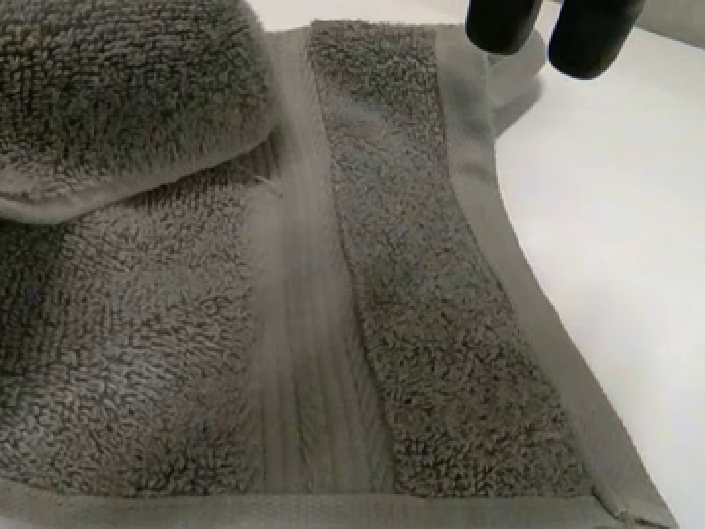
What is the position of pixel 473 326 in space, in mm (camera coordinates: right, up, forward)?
(34, -18, 228)

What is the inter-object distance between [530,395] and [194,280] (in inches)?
3.81

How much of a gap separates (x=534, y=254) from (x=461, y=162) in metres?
0.04

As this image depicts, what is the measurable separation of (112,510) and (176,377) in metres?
0.04

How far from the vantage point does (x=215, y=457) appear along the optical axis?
17.7 centimetres

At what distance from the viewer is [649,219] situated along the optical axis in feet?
1.10

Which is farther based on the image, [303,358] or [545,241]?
[545,241]

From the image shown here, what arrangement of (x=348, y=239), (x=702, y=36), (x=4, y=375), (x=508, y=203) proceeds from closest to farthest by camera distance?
(x=4, y=375) → (x=348, y=239) → (x=508, y=203) → (x=702, y=36)

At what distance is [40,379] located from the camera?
178mm

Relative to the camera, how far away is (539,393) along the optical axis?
0.708 ft

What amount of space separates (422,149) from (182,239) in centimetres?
10.8

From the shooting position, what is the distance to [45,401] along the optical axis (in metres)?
0.17

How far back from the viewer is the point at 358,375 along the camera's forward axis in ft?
0.67

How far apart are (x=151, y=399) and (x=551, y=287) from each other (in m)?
0.15

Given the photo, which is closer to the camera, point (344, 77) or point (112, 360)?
point (112, 360)

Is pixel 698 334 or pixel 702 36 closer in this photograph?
pixel 698 334

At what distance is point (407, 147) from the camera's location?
28.9cm

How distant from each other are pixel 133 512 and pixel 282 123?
0.504 ft

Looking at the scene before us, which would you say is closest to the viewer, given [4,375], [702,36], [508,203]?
[4,375]

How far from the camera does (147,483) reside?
6.58 inches

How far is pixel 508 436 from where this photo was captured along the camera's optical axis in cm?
20.1

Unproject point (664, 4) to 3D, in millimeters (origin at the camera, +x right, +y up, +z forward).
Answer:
(255, 213, 649)

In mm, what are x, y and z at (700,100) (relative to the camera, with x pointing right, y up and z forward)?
(219, 104, 505)
